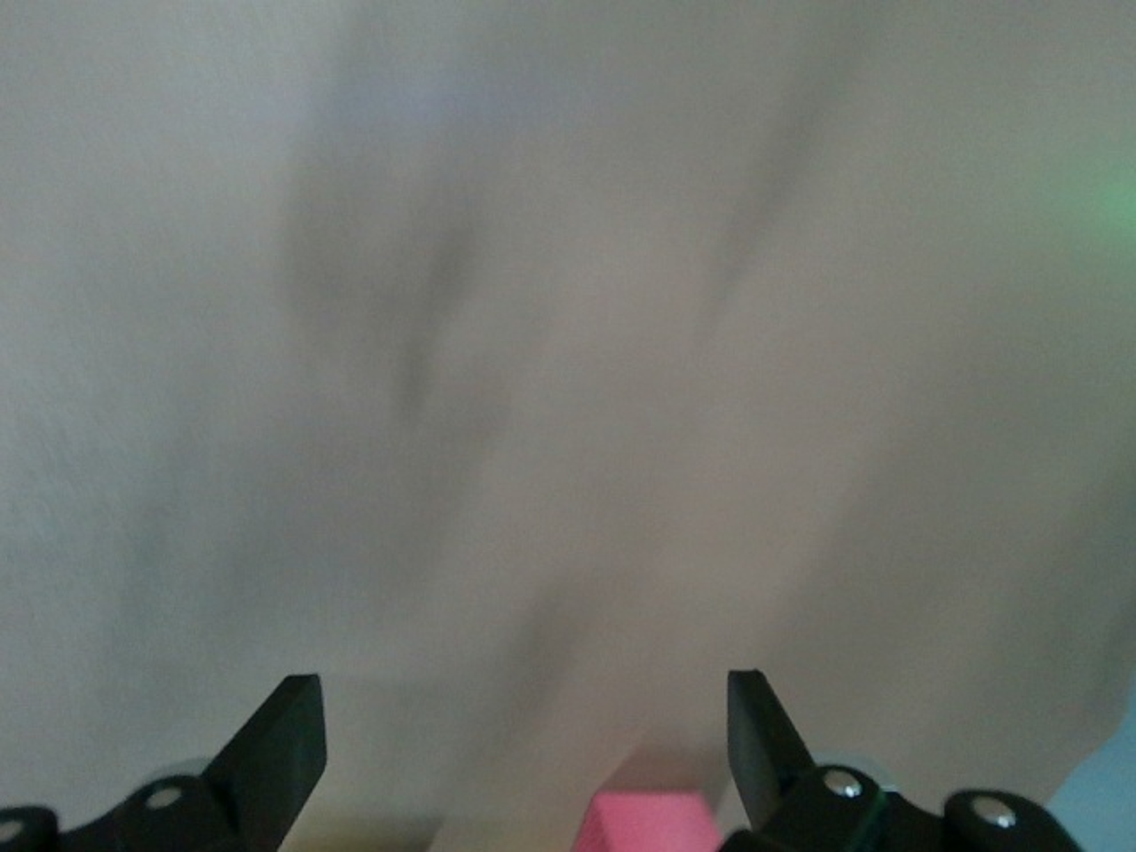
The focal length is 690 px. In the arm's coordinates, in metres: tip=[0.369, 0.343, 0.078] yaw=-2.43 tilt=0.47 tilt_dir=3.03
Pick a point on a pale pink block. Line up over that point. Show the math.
Pale pink block: pixel (645, 820)
Where the gripper would land: (457, 503)
Gap right in the picture ≈ 0.072 m
Gap up in the picture ≈ -0.188 m
Picture right, in the arm's axes = (cos(yaw), sin(yaw)) = (cos(-2.43), sin(-2.43)) = (-0.757, -0.653)
Picture up, in the arm's axes = (-sin(yaw), cos(yaw)) = (0.653, -0.757)
Move = gap right × picture right + gap up × picture up = 0.072 × (-0.757, -0.653) + (-0.188) × (0.653, -0.757) = (-0.177, 0.095) m
Goal = tip + move = (0.369, 0.343) + (-0.177, 0.095) = (0.192, 0.438) m
Length of the move = √((-0.177)² + 0.095²) = 0.201 m
Already lined up (within 0.02 m)? 0.201 ≥ 0.02, so no
